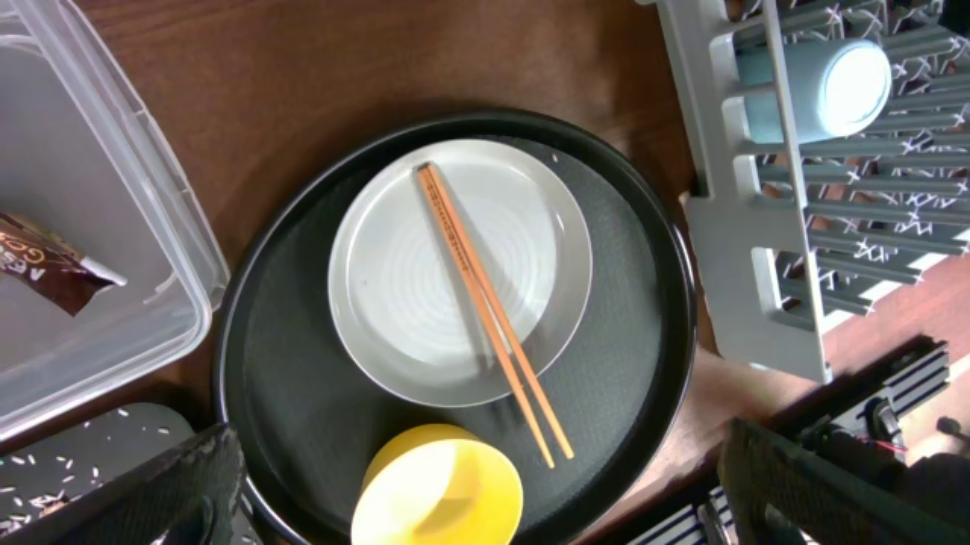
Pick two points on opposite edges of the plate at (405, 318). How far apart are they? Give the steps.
Physical size ~ 18.6 cm
Opposite edges: (329, 273), (591, 273)
Size in the image = 591 - 329 = 262 px
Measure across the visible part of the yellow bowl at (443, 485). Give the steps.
Physical size ~ 11.3 cm
Opposite edges: (364, 484), (520, 484)
Size in the image = 520 - 364 = 156 px
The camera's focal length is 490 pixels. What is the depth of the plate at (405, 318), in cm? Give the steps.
Depth = focal length * physical size / size in the image = 490 * 18.6 / 262 = 34.8 cm
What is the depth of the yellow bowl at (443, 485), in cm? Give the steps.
Depth = focal length * physical size / size in the image = 490 * 11.3 / 156 = 35.5 cm
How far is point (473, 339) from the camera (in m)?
0.367
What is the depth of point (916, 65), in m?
0.426
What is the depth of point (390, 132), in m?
0.304
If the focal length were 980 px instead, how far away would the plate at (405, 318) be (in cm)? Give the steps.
Depth = focal length * physical size / size in the image = 980 * 18.6 / 262 = 69.6 cm
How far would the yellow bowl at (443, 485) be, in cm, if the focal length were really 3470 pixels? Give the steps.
Depth = focal length * physical size / size in the image = 3470 * 11.3 / 156 = 251.4 cm
